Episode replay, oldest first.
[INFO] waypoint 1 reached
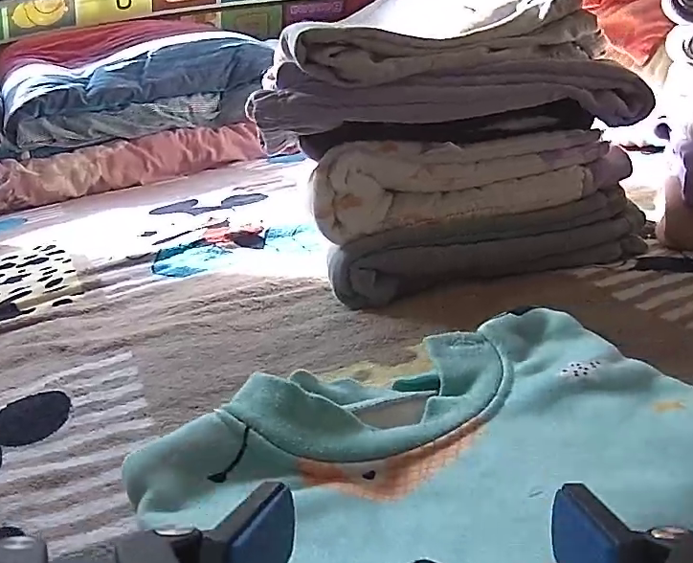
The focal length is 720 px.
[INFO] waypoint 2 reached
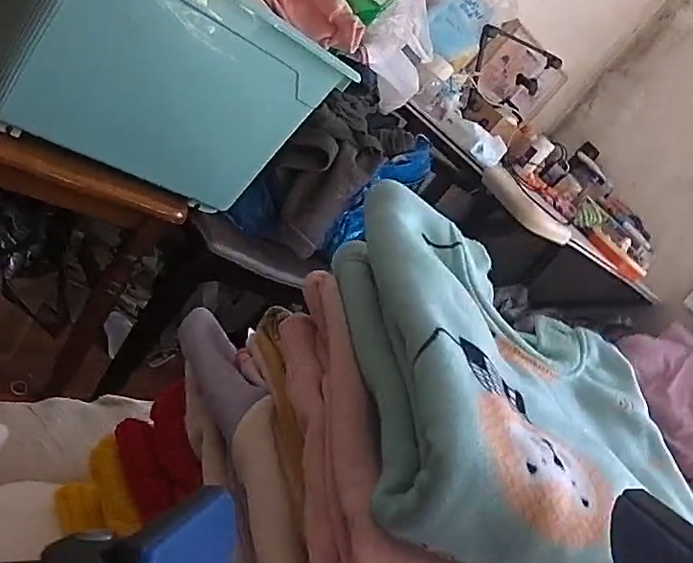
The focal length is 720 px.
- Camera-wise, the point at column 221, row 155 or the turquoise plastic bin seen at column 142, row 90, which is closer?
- the turquoise plastic bin seen at column 142, row 90
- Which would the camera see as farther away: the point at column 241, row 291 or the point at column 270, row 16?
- the point at column 241, row 291
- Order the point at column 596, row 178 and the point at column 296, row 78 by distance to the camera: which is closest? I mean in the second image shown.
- the point at column 296, row 78
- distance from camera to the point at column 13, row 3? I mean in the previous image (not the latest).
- 142.5 cm
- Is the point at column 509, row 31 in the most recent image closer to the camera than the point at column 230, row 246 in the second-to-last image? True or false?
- false
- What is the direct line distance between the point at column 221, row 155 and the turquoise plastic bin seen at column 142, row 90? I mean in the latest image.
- 17.8 cm
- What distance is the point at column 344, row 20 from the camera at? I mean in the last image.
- 105.9 cm
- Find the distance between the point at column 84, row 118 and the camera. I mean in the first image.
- 115.7 cm
